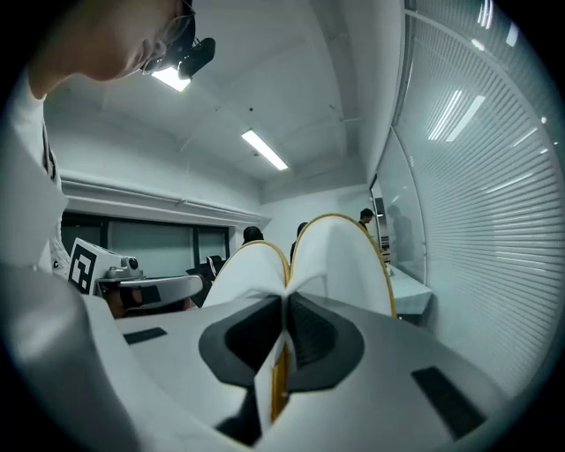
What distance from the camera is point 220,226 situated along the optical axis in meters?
3.158

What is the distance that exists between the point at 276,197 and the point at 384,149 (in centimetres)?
303.2

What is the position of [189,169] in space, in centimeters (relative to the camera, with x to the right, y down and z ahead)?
(-193.6, -118.4, 217.1)

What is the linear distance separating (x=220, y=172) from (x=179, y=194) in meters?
1.534

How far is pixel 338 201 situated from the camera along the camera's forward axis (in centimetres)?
311.4

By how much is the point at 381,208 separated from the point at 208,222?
3.760 metres

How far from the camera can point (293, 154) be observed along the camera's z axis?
120.05 inches

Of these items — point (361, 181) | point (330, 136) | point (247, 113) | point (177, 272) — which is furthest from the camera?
point (361, 181)

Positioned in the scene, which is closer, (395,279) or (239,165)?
(395,279)

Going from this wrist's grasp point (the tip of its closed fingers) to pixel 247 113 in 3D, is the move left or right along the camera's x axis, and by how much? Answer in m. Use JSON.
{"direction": "left", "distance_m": 0.650}

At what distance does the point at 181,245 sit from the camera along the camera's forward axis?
224.3cm

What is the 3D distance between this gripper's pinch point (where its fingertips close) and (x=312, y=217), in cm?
335.8

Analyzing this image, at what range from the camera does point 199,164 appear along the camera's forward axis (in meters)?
2.354

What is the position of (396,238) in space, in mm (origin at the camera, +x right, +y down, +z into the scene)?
(1501, 138, 1524)

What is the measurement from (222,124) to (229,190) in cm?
155.9

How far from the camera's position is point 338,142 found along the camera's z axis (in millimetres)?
2562

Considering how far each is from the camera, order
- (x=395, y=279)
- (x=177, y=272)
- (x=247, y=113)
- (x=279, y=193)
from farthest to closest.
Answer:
(x=279, y=193) > (x=177, y=272) > (x=247, y=113) > (x=395, y=279)

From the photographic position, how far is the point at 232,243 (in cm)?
325.0

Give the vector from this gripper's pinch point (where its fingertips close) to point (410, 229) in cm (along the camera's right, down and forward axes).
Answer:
(130.6, -4.9, 100.9)

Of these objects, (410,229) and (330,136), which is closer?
(410,229)

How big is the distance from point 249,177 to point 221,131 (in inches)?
71.61

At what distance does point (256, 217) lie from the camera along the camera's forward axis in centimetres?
356.3

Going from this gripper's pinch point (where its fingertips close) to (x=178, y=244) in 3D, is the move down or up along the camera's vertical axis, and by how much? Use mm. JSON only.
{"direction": "down", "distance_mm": 250}

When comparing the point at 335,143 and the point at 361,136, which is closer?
the point at 361,136

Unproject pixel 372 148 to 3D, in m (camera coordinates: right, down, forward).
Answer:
(1.402, -1.308, 1.767)

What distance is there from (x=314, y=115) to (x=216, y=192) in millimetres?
2565

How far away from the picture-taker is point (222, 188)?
9.562 feet
